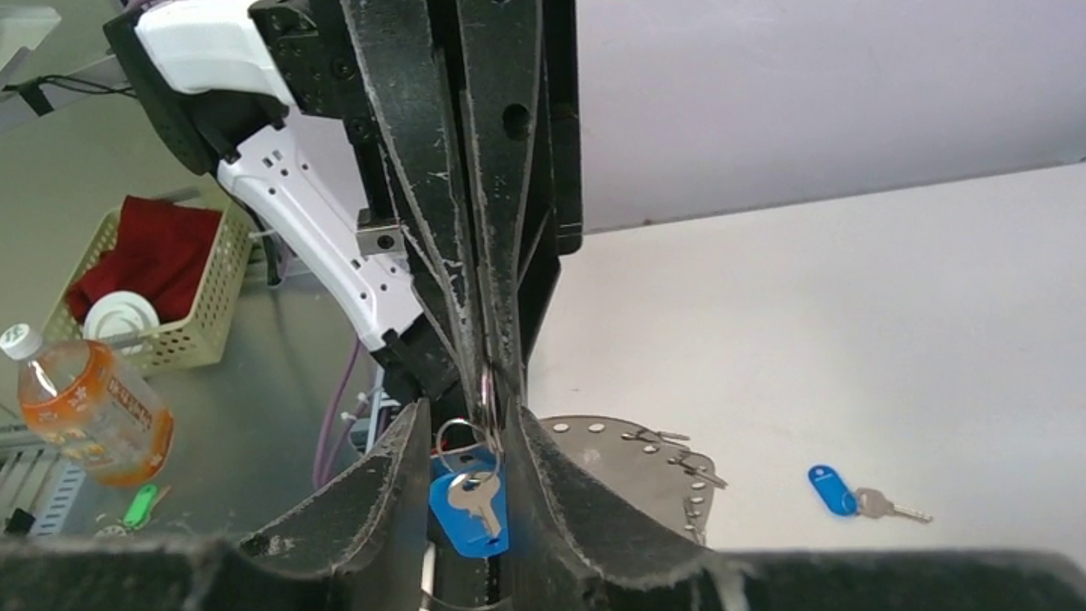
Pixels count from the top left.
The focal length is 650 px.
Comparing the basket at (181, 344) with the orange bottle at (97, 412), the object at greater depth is the basket.
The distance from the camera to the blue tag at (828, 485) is 20.9 in.
